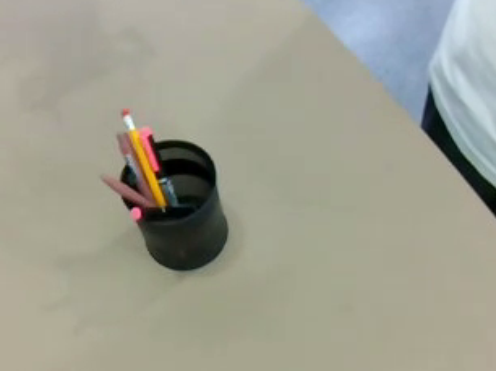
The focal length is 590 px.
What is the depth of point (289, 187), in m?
0.58
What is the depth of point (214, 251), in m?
0.55
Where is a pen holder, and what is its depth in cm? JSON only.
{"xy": [185, 237], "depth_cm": 50.0}
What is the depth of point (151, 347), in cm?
53.2
